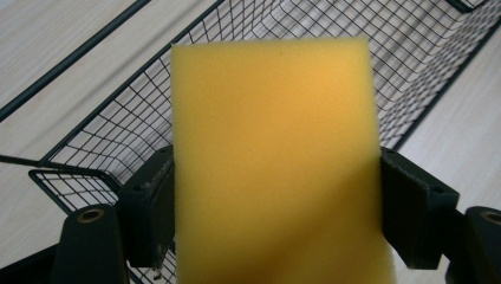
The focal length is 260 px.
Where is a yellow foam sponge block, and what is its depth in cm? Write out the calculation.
Position in the image: (275, 121)
Edges: (176, 166), (378, 160)
Size in the image = √((378 - 176)² + (166 - 160)²) = 202 px
Physical size ≈ 6.4 cm
Distance = focal length · physical size / size in the image = 260 · 6.4 / 202 = 8.2 cm
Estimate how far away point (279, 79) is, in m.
0.080
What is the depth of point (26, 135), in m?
0.221
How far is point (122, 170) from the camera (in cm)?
21.8
